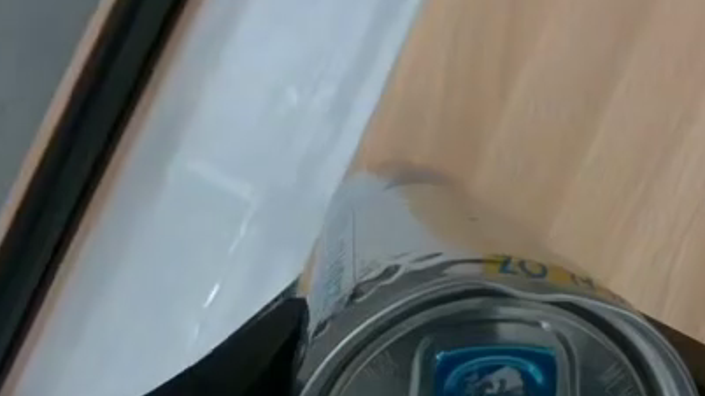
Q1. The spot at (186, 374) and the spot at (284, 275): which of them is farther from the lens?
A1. spot at (284, 275)

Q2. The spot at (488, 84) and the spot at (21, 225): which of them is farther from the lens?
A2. spot at (21, 225)

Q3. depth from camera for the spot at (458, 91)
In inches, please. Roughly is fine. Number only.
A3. 8

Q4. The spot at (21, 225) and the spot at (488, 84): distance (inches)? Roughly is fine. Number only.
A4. 9

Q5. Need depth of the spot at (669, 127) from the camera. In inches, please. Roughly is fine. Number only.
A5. 8

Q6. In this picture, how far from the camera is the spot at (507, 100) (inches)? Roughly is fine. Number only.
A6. 8

